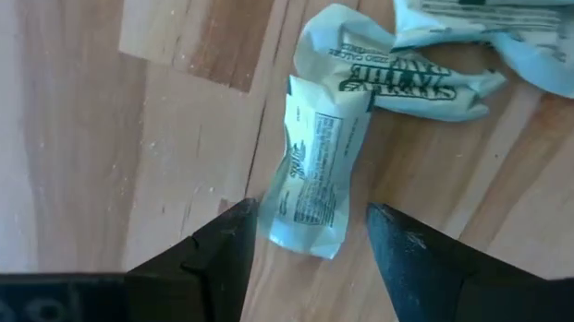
Work out whether the surface at x=221, y=273 or the surface at x=118, y=46 is the more distant one. The surface at x=118, y=46.
Can you tell how far the surface at x=159, y=160 is from the camera? 10 cm.
Which is further off, the surface at x=117, y=265 or the surface at x=531, y=128? The surface at x=117, y=265.
What depth does the camera see the surface at x=376, y=142 at? 10 cm.
Report the depth value at the surface at x=180, y=41. 9 cm.
What's the spatial distance between the surface at x=118, y=46 and the surface at x=221, y=273? 7 cm.
